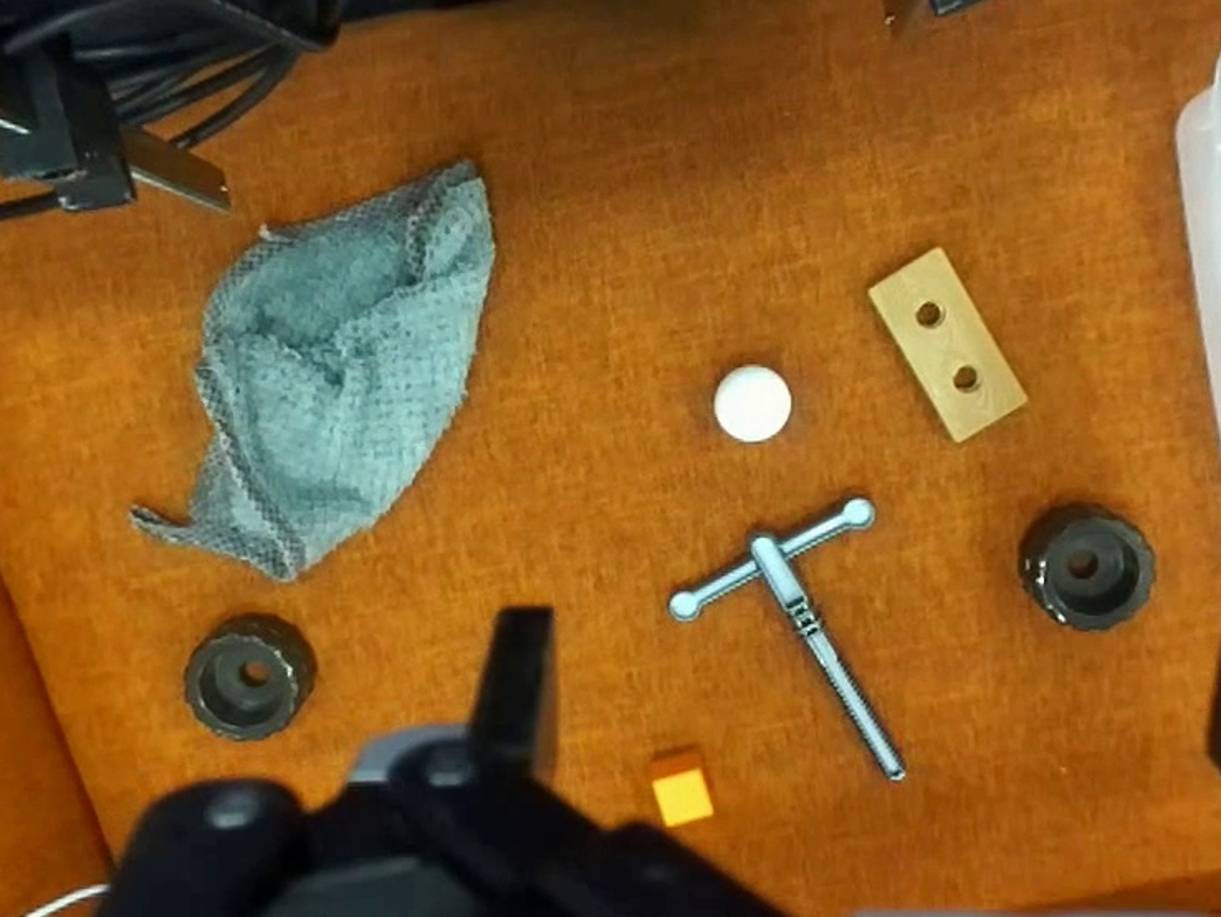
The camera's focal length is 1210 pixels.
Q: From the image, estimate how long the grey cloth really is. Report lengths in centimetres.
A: I'd say 19.5 centimeters.
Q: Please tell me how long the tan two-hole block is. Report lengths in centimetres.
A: close to 8.5 centimeters
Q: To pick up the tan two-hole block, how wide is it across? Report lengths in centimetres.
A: Looks like 4.0 centimeters.
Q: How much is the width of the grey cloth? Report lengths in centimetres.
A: I'd say 12.8 centimeters.
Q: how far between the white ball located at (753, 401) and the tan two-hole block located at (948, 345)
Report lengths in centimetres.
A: Around 9.4 centimeters, point to point.
